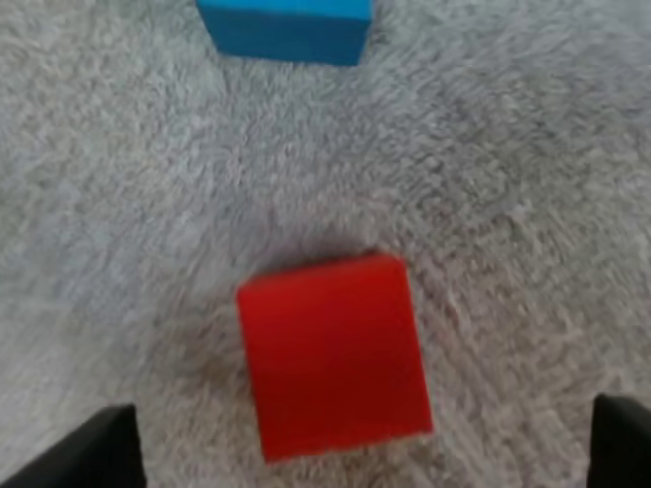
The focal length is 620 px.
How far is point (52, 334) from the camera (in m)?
0.179
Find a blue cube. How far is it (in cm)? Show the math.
Position in the image: (303, 31)
Endpoints: (210, 33), (366, 33)
Apparent size = 366 - 210 = 156 px
Real size ≈ 4.0 cm
Depth = focal length · real size / apparent size = 620 · 4.0 / 156 = 15.9 cm
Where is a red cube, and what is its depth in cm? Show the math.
Position in the image: (331, 340)
Endpoints: (250, 371), (417, 342)
Apparent size = √((417 - 250)² + (371 - 342)²) = 169 px
Real size ≈ 3.9 cm
Depth = focal length · real size / apparent size = 620 · 3.9 / 169 = 14.3 cm
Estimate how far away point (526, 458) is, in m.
0.187
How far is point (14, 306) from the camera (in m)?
0.179
